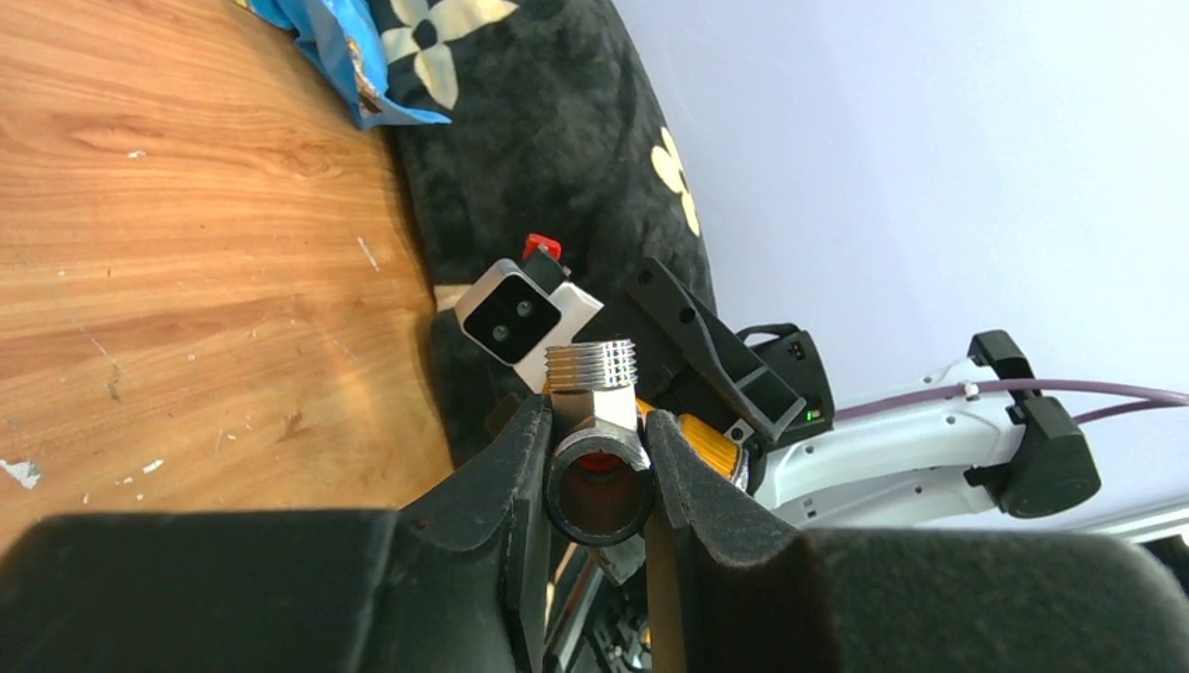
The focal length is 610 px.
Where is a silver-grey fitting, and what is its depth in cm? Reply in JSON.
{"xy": [600, 484], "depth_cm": 11.8}
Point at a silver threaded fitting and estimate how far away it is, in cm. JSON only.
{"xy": [583, 365], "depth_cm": 12.8}
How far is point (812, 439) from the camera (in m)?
0.41
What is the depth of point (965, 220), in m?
0.74
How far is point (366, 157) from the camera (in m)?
0.48
